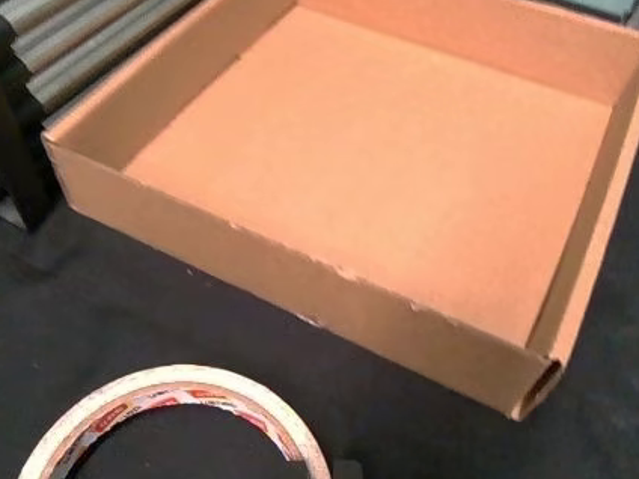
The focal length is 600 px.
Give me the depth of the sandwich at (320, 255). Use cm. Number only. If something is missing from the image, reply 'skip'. skip
